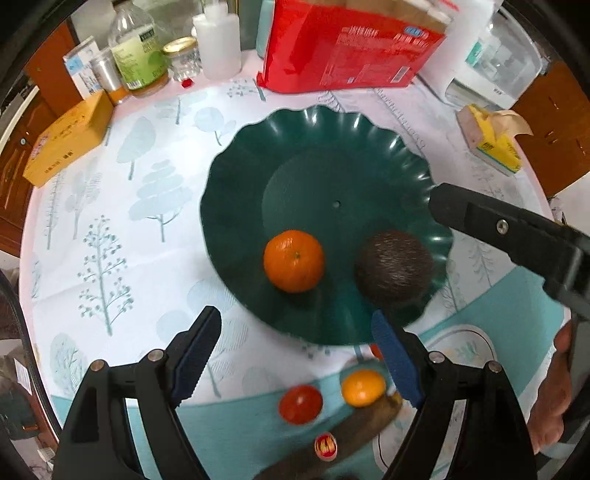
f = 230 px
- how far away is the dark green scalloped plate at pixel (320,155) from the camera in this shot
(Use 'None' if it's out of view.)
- 22 cm
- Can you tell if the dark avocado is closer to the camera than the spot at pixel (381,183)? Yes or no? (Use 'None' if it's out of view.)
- Yes
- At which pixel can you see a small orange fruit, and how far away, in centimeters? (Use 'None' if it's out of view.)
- (363,387), 14 cm
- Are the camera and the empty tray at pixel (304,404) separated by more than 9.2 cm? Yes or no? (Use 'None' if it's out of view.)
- None
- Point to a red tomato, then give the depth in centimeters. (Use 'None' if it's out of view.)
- (301,403), 14 cm
